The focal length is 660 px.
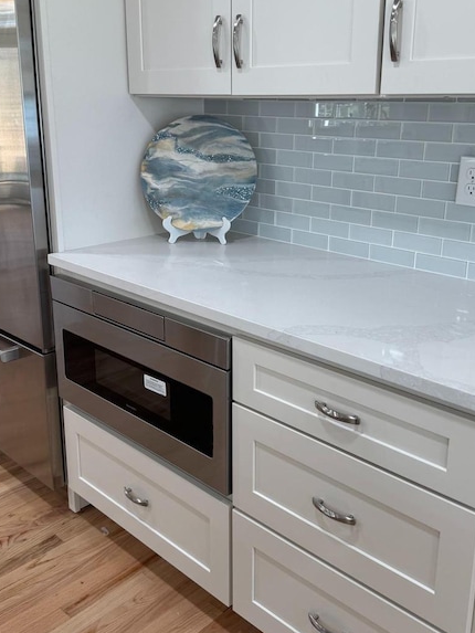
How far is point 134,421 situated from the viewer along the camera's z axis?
1.81 metres

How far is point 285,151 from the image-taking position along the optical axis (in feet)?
6.71

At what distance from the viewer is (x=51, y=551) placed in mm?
2077

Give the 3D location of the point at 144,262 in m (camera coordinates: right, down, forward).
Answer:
(-0.26, -0.15, 1.87)

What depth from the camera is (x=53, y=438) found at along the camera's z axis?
7.07 feet

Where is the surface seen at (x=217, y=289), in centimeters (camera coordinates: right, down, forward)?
(-5, -7, 160)

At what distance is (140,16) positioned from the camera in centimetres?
191

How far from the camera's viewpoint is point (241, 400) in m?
1.48

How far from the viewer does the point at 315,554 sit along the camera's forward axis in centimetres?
142

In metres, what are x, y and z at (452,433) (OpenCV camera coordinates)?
(0.36, 0.19, 1.10)

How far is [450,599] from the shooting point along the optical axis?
1.18 m

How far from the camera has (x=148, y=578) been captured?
1963mm

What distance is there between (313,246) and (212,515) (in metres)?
0.86

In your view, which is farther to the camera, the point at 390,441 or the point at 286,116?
the point at 286,116

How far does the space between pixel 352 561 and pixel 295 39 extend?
3.87 feet

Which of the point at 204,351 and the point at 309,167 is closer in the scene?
the point at 204,351

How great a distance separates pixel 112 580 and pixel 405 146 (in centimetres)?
148

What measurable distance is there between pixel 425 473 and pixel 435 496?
0.14 ft

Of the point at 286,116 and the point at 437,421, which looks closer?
the point at 437,421

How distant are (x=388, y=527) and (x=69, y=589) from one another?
1086 millimetres

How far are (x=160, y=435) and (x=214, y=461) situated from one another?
21 centimetres

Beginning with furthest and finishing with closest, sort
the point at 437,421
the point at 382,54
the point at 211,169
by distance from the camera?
the point at 211,169 > the point at 382,54 > the point at 437,421

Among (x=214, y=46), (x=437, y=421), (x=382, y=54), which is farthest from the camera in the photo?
(x=214, y=46)
